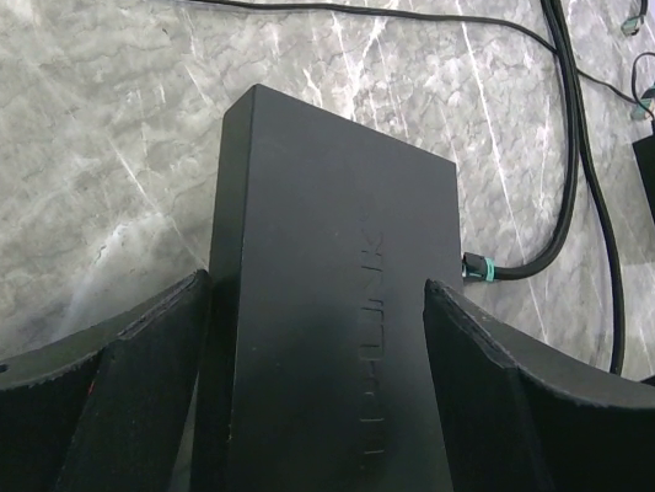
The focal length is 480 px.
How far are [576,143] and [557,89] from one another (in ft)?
0.143

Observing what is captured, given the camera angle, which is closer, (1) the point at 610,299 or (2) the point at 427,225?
(2) the point at 427,225

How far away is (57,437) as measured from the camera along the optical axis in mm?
71

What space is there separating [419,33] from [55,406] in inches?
9.80

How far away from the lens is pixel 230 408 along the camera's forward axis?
4.92 inches

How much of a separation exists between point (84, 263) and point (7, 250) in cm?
1.9

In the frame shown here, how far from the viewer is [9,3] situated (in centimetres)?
13.9

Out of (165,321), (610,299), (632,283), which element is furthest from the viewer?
(632,283)

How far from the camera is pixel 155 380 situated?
4.26 inches

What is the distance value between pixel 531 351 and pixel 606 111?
384 mm

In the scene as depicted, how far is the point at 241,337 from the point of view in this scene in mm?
130

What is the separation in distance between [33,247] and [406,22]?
0.210 m

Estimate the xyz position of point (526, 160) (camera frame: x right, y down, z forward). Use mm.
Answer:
(124, -53, 296)

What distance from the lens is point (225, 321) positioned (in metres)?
0.136

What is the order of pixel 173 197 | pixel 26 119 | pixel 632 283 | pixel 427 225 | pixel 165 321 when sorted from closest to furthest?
pixel 165 321 < pixel 26 119 < pixel 173 197 < pixel 427 225 < pixel 632 283

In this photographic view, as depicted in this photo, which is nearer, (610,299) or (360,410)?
(360,410)

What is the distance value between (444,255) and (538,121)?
0.184 m

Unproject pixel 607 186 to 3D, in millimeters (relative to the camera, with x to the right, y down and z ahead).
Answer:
(214, -46, 360)

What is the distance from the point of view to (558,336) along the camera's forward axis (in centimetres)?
27.6

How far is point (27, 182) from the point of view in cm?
13.3

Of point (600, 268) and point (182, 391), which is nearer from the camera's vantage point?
point (182, 391)

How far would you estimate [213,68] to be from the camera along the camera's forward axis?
0.176 m

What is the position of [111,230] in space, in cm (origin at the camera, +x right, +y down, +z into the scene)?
(-6.5, -0.5, 14.4)
